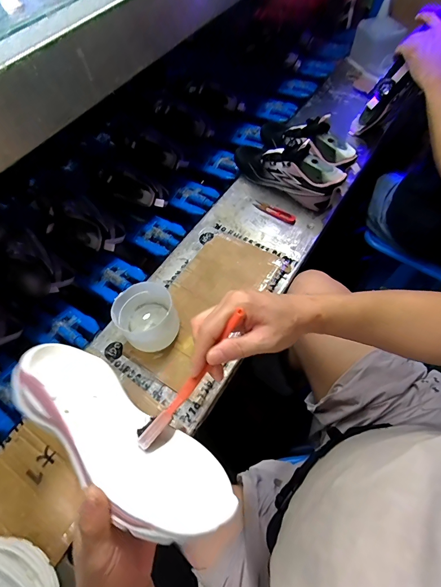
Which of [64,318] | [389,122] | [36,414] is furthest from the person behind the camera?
[389,122]

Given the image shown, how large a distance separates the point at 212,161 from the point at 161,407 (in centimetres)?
63.0

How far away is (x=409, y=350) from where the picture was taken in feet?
1.232

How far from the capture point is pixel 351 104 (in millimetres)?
882

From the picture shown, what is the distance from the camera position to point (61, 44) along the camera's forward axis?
1.089 feet

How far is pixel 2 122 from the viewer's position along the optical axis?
32.1 centimetres

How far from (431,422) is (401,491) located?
220 millimetres

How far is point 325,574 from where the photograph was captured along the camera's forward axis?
0.296 metres

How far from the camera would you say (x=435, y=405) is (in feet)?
1.524

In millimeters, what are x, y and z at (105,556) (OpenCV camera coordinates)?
(-92, 211, 254)

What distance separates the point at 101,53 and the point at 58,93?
79mm

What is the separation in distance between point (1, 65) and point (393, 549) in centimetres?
55.5

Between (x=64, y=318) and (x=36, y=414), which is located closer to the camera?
(x=36, y=414)

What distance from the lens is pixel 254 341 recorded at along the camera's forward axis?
0.305 meters

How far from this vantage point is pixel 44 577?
378mm

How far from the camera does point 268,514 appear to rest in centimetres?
48.6

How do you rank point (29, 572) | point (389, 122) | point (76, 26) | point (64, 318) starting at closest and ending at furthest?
1. point (76, 26)
2. point (29, 572)
3. point (64, 318)
4. point (389, 122)

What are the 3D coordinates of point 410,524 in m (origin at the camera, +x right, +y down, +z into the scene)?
(0.162, 0.197, 0.270)

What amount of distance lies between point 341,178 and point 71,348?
551 mm

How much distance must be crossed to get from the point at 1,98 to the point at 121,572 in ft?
1.455

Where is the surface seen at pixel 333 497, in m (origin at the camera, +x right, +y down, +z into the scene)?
(0.119, 0.216, 0.335)

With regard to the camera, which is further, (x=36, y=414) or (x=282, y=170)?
(x=282, y=170)

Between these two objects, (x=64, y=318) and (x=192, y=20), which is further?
(x=64, y=318)
